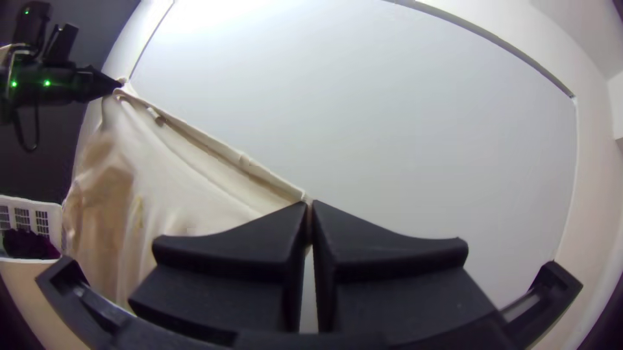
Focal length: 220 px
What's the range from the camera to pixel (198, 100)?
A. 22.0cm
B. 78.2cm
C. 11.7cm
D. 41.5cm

D. 41.5cm

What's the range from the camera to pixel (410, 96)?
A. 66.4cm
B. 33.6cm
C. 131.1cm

B. 33.6cm

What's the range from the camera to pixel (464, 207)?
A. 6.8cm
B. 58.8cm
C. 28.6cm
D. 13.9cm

C. 28.6cm

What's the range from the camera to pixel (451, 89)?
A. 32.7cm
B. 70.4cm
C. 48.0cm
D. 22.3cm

A. 32.7cm

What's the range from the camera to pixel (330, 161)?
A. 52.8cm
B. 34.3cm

B. 34.3cm

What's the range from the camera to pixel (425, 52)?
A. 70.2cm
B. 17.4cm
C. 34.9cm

C. 34.9cm

